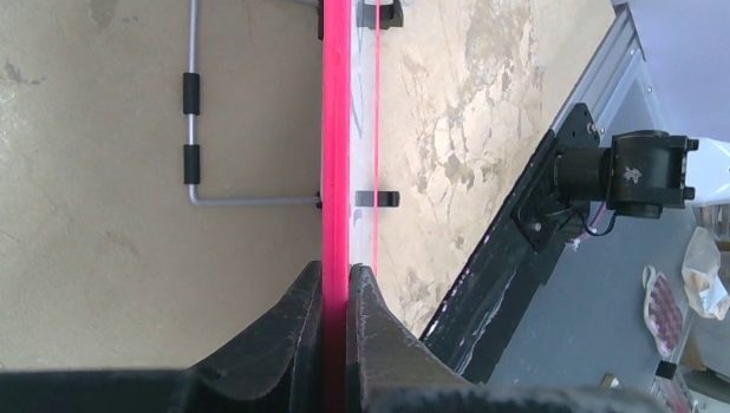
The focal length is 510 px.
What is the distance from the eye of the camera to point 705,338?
3.765 ft

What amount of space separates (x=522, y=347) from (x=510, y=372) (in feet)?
0.11

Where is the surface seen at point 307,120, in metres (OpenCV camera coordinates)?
(-0.044, -0.066, 0.388)

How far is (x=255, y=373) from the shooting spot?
0.241ft

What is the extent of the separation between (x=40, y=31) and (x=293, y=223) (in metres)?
0.20

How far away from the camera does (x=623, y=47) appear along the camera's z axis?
715 millimetres

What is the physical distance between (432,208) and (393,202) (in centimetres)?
6.3

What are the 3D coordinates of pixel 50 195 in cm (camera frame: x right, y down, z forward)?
(-17.6, -0.6, 28.2)

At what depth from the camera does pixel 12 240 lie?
0.27 metres

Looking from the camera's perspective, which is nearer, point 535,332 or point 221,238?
point 221,238

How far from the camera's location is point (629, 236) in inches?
29.59

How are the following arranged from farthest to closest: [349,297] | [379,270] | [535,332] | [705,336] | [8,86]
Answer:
[705,336]
[535,332]
[379,270]
[8,86]
[349,297]

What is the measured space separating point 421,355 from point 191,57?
11.75 inches

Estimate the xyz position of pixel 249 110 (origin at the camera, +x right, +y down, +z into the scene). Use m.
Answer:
(-0.081, -0.068, 0.357)

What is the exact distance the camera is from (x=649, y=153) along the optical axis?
1.622 feet

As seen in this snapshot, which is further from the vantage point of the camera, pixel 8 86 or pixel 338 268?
pixel 8 86

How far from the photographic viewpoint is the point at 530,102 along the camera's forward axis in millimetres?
582

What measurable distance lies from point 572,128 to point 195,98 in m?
0.48

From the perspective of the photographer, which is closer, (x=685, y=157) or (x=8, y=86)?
(x=8, y=86)

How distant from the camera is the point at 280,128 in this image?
37.3 centimetres

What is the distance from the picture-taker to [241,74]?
35.1 centimetres

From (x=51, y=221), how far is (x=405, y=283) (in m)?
0.29

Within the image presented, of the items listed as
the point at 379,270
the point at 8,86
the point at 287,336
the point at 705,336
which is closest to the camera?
the point at 287,336
